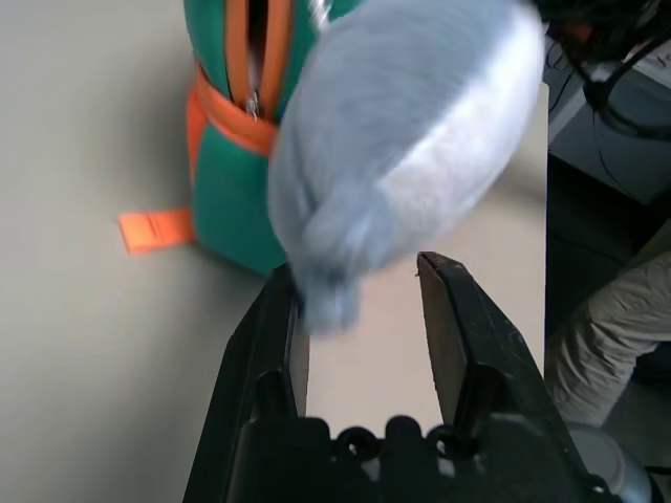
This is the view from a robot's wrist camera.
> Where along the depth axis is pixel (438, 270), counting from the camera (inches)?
about 4.3 in
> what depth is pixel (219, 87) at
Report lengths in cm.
about 16.1 cm
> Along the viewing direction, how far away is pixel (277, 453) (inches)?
about 2.4 in
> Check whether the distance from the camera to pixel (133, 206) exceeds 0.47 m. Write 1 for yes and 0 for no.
0
